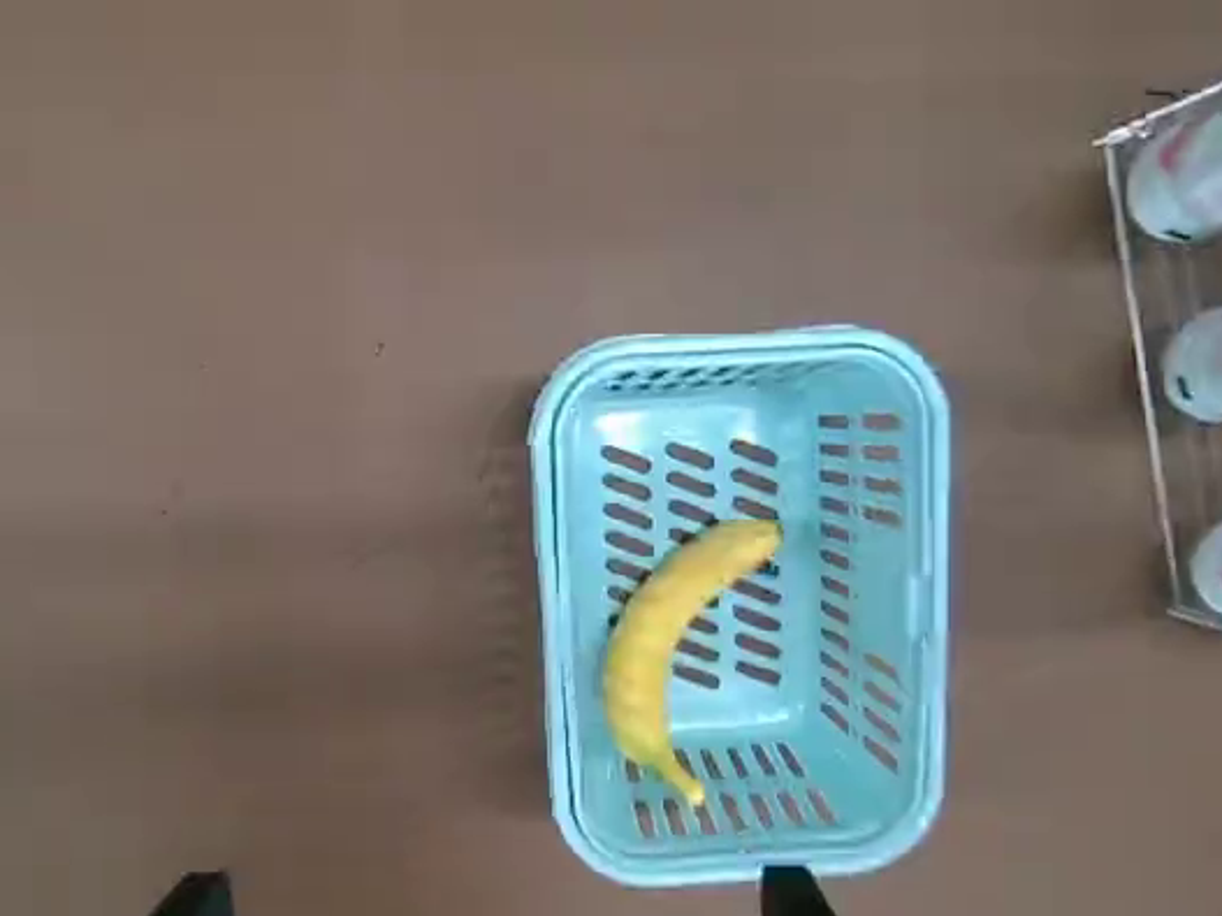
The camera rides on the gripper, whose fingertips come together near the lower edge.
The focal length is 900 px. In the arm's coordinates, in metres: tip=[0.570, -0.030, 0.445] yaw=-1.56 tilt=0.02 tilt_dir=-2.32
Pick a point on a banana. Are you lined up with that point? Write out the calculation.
Banana: at (729, 550)
Spot straight below the gripper: (533, 557)
Offset right in the picture ≈ 0.124 m
Offset up in the picture ≈ 0.005 m
Picture right, in the arm's axes = (cos(yaw), sin(yaw)) = (cos(-1.56), sin(-1.56)) = (0.011, -1.000)
Picture up, in the arm's axes = (-sin(yaw), cos(yaw)) = (1.000, 0.011)
Move = offset right * picture right + offset up * picture up = 0.124 * (0.011, -1.000) + 0.005 * (1.000, 0.011) = (0.006, -0.124) m
Target = tip + move = (0.570, -0.030) + (0.006, -0.124) = (0.576, -0.154) m
Length of the move = sqrt(0.006^2 + (-0.124)^2) = 0.124 m
Lined up (within 0.02 m)? 0.124 >= 0.02, so no
